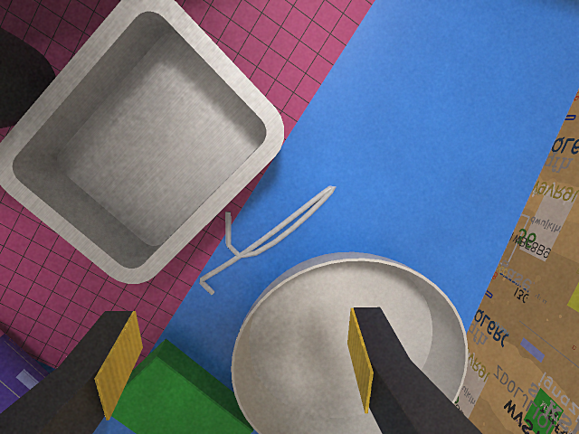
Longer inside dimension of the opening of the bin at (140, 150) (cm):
9.1
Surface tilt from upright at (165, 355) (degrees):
1
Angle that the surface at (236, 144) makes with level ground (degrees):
0
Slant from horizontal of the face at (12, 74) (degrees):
86
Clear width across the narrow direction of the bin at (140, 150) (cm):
6.8
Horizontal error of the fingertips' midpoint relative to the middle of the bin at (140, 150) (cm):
6.9
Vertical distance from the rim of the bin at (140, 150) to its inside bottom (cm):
3.2
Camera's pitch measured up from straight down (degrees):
15
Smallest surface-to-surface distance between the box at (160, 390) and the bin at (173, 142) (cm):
5.4
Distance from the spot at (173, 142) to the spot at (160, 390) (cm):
13.9
